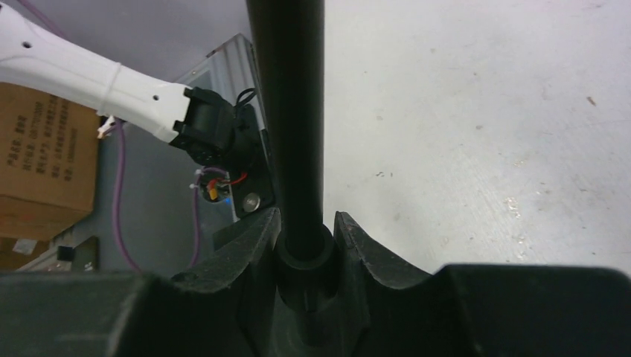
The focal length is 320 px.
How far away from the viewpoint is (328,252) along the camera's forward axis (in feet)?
0.352

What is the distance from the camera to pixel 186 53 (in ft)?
2.194

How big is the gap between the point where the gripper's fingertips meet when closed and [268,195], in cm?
34.2

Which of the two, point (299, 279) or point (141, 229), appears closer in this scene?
point (299, 279)

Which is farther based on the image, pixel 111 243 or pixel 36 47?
pixel 111 243

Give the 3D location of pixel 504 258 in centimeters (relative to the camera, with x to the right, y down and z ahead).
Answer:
(19.7, 8.3, 33.0)

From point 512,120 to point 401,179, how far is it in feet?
0.470

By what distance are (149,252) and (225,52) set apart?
0.420m

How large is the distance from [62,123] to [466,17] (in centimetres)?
79.7

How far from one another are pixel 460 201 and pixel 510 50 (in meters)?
0.205

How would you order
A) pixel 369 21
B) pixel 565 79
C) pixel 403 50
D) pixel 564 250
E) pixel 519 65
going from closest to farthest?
1. pixel 564 250
2. pixel 565 79
3. pixel 519 65
4. pixel 403 50
5. pixel 369 21

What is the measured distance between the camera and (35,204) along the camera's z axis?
608 millimetres

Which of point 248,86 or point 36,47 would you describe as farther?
point 248,86

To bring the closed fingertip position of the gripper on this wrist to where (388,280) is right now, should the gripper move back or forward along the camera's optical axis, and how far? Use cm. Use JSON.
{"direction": "back", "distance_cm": 7.8}

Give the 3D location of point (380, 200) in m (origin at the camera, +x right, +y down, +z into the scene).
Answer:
(0.086, 0.029, 0.413)

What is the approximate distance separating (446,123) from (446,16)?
0.565ft

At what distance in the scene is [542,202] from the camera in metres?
0.332

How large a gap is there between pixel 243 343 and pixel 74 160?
796mm

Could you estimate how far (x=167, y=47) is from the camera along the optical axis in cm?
64.7

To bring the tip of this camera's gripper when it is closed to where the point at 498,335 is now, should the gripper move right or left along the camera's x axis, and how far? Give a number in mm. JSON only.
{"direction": "right", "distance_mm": 20}

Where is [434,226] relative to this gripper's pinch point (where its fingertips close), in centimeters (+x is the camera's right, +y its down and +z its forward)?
(14.3, 3.8, 22.3)

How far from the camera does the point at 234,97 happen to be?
607mm

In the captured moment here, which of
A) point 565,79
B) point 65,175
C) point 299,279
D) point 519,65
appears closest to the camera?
point 299,279

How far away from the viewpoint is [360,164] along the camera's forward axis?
0.443 m

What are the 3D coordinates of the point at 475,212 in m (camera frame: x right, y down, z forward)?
(0.180, 0.038, 0.358)

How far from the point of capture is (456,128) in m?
0.399

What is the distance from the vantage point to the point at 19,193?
1.898 ft
